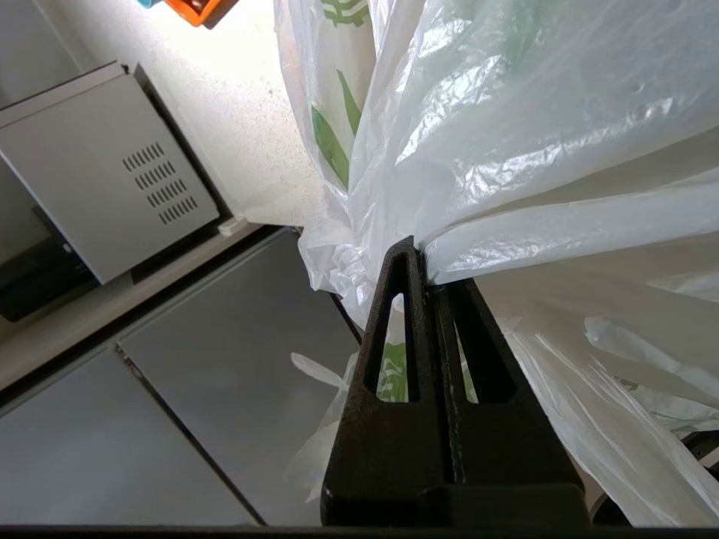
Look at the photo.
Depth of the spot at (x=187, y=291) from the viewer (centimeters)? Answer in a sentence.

The distance between the lens and the spot at (x=187, y=291) is 85.5 cm.

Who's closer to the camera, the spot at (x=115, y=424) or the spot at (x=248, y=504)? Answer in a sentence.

In the depth comparison of the spot at (x=115, y=424) and the spot at (x=248, y=504), the closer one is the spot at (x=115, y=424).

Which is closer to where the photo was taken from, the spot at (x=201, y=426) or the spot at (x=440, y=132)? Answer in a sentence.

The nearer to the camera, of the spot at (x=201, y=426) and the spot at (x=440, y=132), is the spot at (x=440, y=132).

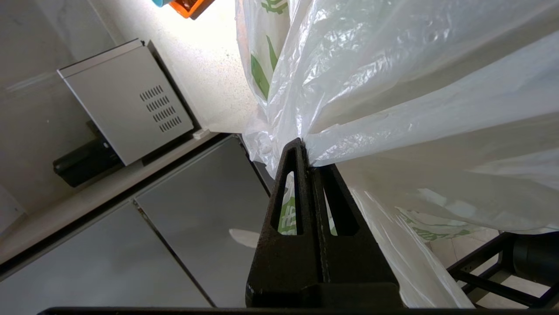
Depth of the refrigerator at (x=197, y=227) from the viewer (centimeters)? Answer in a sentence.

The distance between the lens and the refrigerator at (x=197, y=227) is 87.3 cm.

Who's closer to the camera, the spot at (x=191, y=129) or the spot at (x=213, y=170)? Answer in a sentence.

In the depth comparison of the spot at (x=191, y=129) and the spot at (x=213, y=170), the closer one is the spot at (x=213, y=170).

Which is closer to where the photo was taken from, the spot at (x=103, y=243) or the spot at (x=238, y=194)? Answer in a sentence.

The nearer to the camera, of the spot at (x=103, y=243) and the spot at (x=238, y=194), is the spot at (x=103, y=243).

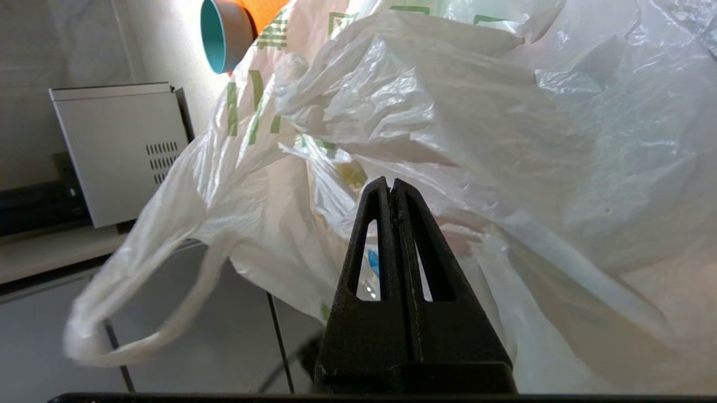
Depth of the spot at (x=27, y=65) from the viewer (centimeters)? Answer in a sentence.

The distance between the lens and the spot at (x=27, y=65) is 100.5 cm.

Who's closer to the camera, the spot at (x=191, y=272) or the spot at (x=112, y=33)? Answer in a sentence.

In the depth comparison of the spot at (x=191, y=272) and the spot at (x=112, y=33), the closer one is the spot at (x=191, y=272).

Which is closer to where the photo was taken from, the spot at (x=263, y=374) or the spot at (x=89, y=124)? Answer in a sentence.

The nearer to the camera, of the spot at (x=263, y=374) and the spot at (x=89, y=124), is the spot at (x=89, y=124).

